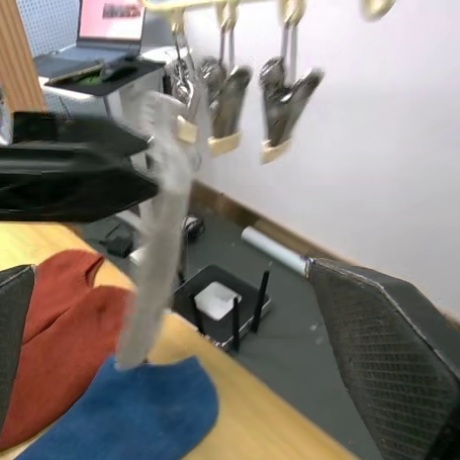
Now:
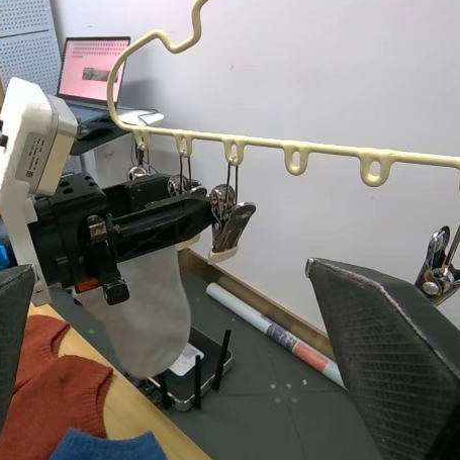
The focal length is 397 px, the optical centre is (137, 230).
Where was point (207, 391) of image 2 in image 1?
[246, 334]
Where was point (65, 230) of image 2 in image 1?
moved
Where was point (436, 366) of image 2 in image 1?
on the gripper
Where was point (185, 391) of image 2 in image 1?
[223, 334]
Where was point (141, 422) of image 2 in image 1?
[183, 347]
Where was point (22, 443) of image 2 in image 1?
[62, 369]
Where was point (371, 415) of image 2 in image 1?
on the gripper
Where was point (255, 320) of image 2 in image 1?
[294, 264]
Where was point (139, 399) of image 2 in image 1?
[179, 325]
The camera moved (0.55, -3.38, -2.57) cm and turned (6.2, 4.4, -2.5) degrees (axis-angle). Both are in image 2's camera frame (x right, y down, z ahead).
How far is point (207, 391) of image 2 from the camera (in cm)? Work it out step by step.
Same point in image 1: (246, 334)
Lens distortion: small
With the camera's turn undone = (246, 334) rotated by (-6.2, -4.4, 2.5) degrees = (211, 383)
Parallax in y = 383 - 391 = -8 px, too small to triangulate
Estimated depth ~ 100.7 cm
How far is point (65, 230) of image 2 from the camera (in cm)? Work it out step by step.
Same point in image 1: it moved, so can't triangulate
Estimated depth ~ 19.5 cm
